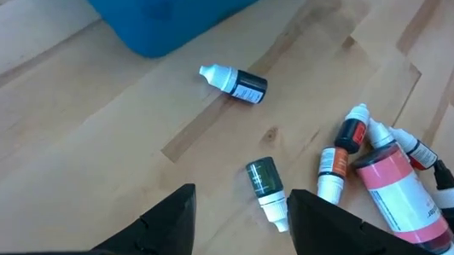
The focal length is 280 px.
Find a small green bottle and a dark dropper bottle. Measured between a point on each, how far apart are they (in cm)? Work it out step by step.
Small green bottle: pixel (267, 185), depth ≈ 17.7 cm
Dark dropper bottle: pixel (235, 81), depth ≈ 19.0 cm
Offset across the image ≈ 7.2 cm
Depth offset = 19.0 - 17.7 = 1.3 cm
Total distance = √(offset across the image² + depth offset²) = √(7.2² + 1.3²) = 7.3 cm
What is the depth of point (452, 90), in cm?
30.7
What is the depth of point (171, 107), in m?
0.187
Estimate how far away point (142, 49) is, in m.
0.183
